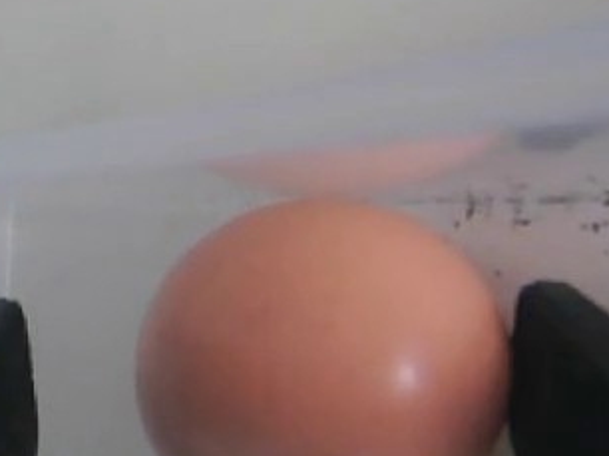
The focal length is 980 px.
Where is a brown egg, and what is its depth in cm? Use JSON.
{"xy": [325, 349], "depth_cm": 10.5}
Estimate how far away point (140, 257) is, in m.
0.224
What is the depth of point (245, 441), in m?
0.107
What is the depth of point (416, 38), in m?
0.163
